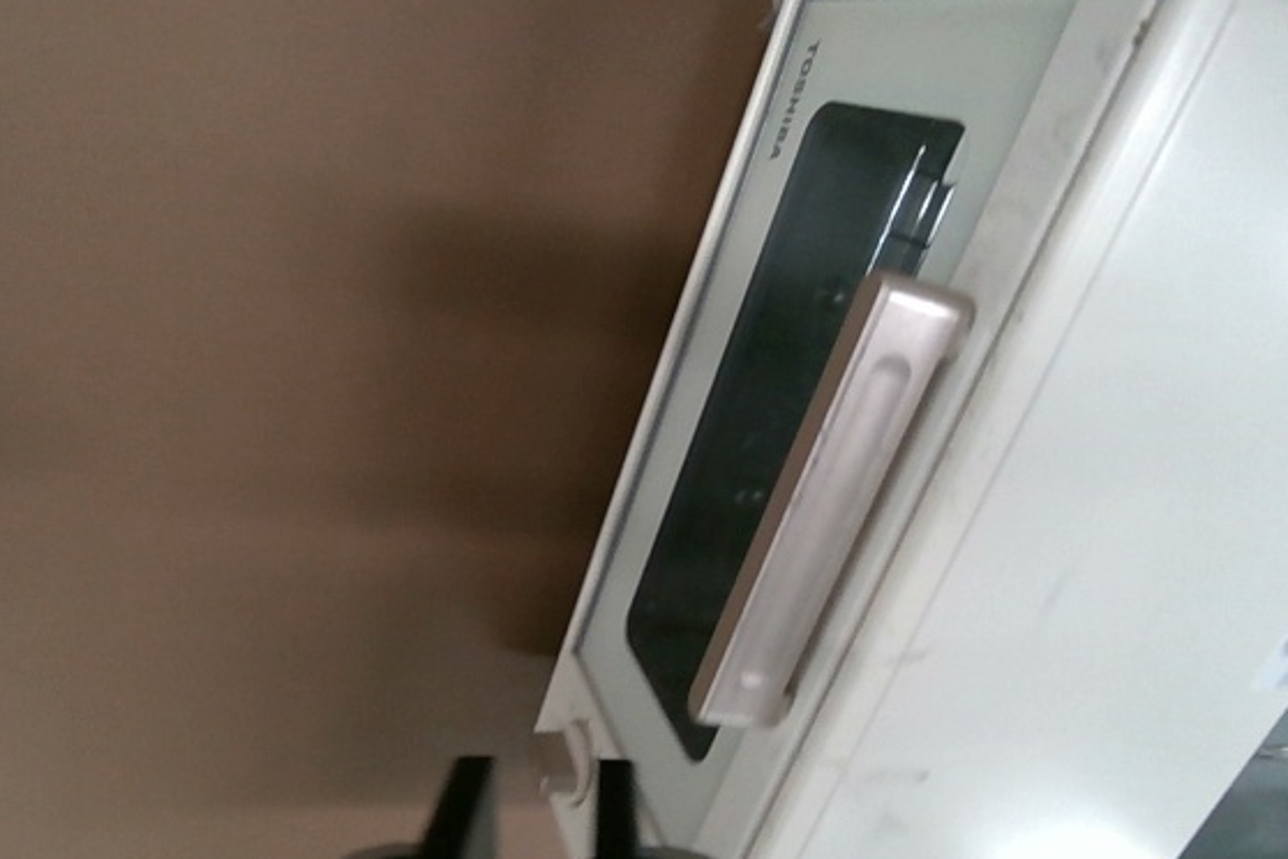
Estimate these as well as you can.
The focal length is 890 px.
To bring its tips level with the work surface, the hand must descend 25.2 cm.
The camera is 36.0 cm above the work surface.
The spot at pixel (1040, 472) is 20.7 cm above the work surface.
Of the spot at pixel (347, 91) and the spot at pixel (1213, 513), the spot at pixel (1213, 513) is higher.
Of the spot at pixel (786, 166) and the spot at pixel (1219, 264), the spot at pixel (786, 166) is lower.
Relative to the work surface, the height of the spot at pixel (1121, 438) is 20.7 cm.
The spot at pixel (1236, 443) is 20.8 cm above the work surface.
